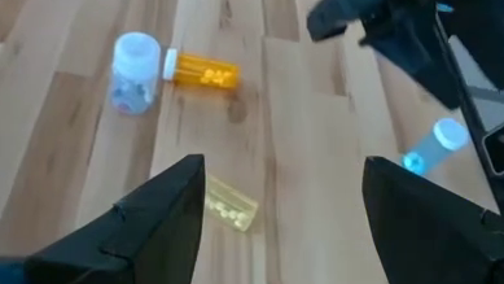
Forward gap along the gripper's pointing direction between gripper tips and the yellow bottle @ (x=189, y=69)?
Ignoring sideways offset, the yellow bottle @ (x=189, y=69) is ahead of the fingertips along the gripper's axis by 25.4 cm.
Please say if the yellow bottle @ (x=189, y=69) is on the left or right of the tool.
To grasp the yellow bottle @ (x=189, y=69), the jaws have to slide left.
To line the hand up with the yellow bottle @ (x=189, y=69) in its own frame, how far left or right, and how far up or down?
The alignment correction needed for the yellow bottle @ (x=189, y=69) in the gripper's own frame is 6.6 cm left and 4.1 cm down.
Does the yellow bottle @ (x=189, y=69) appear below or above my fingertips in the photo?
In the photo, the yellow bottle @ (x=189, y=69) is above the fingertips.
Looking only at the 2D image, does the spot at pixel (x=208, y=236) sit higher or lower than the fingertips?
The spot at pixel (x=208, y=236) is lower in the 2D image.
